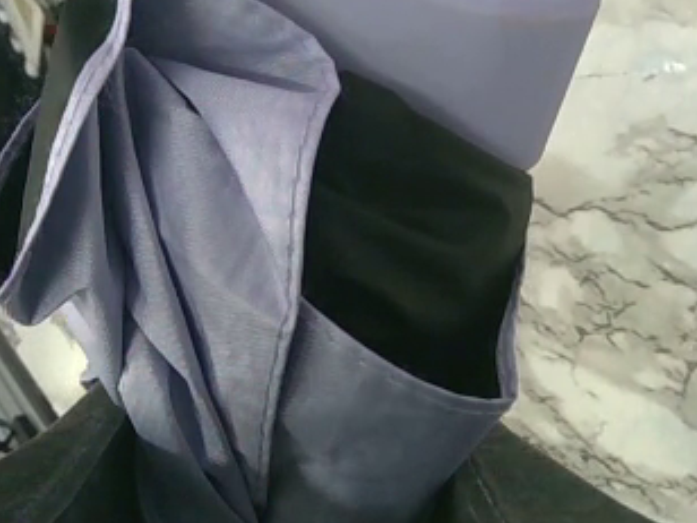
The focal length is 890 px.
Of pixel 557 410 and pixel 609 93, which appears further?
pixel 557 410

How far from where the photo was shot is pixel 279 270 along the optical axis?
0.092 metres

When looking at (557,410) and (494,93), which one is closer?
(494,93)

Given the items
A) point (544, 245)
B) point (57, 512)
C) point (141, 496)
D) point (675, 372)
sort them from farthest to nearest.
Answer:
point (544, 245) > point (675, 372) > point (141, 496) > point (57, 512)

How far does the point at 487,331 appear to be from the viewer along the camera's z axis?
10.1cm

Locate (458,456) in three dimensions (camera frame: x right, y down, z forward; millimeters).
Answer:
(12, 22, 99)

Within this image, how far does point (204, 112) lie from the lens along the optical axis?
0.094m

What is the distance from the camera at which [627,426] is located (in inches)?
11.79

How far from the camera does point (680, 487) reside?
0.286 metres

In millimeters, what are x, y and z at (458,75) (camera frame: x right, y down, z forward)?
(12, -20, 96)

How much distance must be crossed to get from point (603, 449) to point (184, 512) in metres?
0.230

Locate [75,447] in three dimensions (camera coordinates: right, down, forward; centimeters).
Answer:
(-3.1, 2.1, 10.1)

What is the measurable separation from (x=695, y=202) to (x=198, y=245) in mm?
218

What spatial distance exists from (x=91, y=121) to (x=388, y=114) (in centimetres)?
3.1

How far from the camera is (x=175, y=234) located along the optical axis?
0.095 m

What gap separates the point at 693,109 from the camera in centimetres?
27.2

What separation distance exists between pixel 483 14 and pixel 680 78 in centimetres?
20.3

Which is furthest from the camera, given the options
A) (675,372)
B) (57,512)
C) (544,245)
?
(544,245)

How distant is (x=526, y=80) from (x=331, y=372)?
3.8 cm

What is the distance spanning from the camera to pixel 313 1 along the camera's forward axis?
94 mm

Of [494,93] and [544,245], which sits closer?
[494,93]

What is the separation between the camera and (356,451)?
98mm
